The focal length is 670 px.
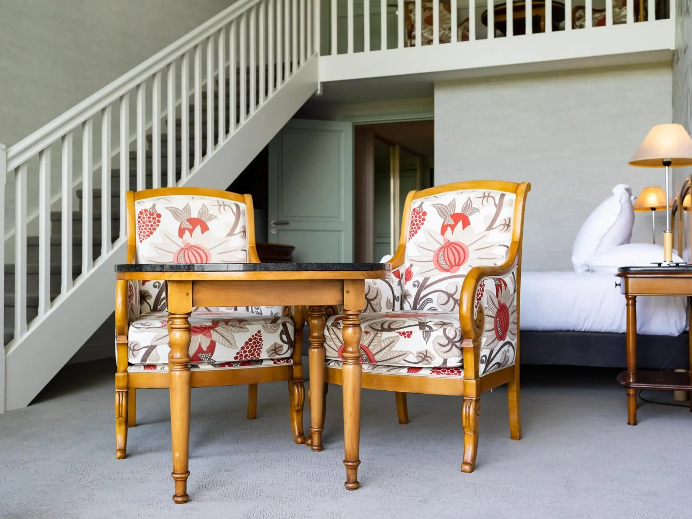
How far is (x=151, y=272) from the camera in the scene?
5.88 feet

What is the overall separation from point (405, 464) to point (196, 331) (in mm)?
783

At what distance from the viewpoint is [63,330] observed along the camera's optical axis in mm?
3281

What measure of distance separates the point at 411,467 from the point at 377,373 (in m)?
0.31

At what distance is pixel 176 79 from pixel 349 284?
4.97 m

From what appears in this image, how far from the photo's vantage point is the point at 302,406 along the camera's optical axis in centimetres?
236

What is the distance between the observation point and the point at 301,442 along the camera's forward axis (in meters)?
2.36

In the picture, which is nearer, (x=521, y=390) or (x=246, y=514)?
(x=246, y=514)

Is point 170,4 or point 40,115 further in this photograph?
point 170,4

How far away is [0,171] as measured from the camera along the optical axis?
296cm

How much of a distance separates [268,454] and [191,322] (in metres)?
0.51

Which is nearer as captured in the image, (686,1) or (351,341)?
(351,341)

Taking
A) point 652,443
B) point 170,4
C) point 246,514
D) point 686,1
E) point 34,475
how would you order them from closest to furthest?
point 246,514 < point 34,475 < point 652,443 < point 686,1 < point 170,4

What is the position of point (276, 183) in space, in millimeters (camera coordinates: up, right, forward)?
(729, -663, 6467)

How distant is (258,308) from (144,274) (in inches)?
33.7

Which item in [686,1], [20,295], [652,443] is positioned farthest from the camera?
[686,1]

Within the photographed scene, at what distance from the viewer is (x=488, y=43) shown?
17.1ft

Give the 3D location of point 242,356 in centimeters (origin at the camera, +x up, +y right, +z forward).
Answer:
(-31, -33, 216)

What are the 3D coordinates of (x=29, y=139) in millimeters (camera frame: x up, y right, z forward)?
(553, -1459, 3105)

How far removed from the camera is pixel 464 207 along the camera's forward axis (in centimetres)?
256

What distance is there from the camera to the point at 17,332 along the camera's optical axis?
3062mm

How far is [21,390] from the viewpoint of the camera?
3064 millimetres

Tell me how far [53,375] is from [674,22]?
4556 millimetres
